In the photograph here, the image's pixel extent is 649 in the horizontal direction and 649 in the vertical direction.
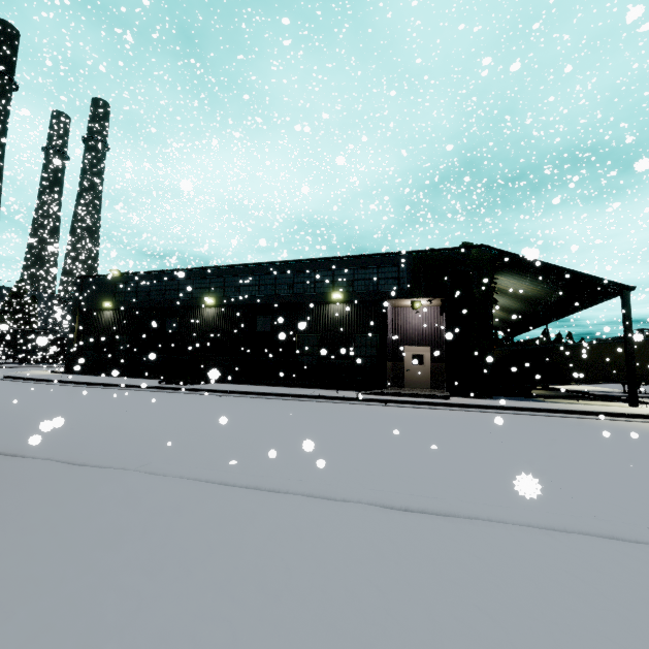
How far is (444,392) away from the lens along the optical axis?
16.9 meters

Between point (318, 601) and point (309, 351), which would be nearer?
point (318, 601)

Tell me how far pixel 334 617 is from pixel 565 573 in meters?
1.73

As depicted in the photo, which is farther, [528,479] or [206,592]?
[528,479]

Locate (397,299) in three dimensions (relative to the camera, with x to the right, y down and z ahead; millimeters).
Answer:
(4026, -1348, 18175)

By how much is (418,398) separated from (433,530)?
1309cm

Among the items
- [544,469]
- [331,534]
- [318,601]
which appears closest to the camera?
[318,601]

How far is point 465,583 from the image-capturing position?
2183 mm

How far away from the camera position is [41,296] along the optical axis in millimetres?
62472

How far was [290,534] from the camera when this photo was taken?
2715mm

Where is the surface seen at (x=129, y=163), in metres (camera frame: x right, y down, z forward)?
(-5.06, -4.17, 8.54)

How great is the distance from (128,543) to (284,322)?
59.7 ft

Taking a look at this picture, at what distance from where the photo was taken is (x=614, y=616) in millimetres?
1949

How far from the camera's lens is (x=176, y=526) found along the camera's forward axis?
2795 millimetres

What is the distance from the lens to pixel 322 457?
6002 millimetres

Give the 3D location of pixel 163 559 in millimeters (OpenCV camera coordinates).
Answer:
(-1137, 1663, 2320)

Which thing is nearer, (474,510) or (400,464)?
(474,510)

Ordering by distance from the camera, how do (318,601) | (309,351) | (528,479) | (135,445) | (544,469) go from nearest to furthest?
(318,601)
(528,479)
(544,469)
(135,445)
(309,351)

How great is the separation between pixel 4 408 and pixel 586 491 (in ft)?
49.2

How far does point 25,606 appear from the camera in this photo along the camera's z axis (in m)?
1.85

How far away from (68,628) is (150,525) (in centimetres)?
111

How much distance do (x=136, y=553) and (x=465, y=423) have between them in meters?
10.1

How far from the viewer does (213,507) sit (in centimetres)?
320
